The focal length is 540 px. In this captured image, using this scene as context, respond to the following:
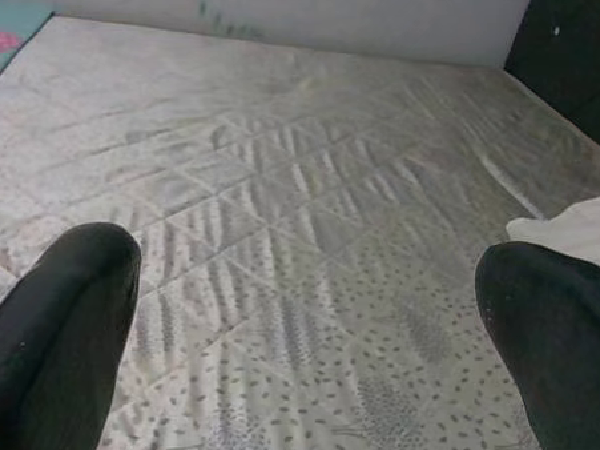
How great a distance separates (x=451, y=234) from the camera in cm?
81.2

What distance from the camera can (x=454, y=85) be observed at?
1.351 metres

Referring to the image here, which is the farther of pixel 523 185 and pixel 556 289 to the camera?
pixel 523 185

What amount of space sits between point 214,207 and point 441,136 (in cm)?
55.5

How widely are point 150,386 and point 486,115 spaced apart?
1006 millimetres

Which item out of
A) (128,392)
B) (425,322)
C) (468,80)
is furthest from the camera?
(468,80)

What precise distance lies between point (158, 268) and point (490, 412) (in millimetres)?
387

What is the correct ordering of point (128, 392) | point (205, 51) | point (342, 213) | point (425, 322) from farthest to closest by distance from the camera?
1. point (205, 51)
2. point (342, 213)
3. point (425, 322)
4. point (128, 392)

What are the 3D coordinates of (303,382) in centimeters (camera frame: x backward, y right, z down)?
(-53.6, 0.5, 15.5)

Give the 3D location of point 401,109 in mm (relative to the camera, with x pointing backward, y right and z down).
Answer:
(-1174, 217, -245)

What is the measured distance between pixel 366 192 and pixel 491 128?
1.549 feet

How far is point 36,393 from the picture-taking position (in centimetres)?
6.2

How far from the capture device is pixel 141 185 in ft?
2.494

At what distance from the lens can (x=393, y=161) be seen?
967 millimetres

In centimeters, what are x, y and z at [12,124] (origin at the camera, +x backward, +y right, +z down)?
(-83.4, -44.8, -15.7)

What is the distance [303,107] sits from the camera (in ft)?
3.561

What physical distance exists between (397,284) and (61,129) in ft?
1.859

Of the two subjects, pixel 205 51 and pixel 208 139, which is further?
pixel 205 51

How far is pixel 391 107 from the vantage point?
1.171 m

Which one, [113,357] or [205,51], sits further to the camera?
[205,51]

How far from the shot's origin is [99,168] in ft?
2.546

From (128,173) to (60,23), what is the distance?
2.106 ft

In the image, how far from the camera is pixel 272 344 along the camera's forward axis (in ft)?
1.865
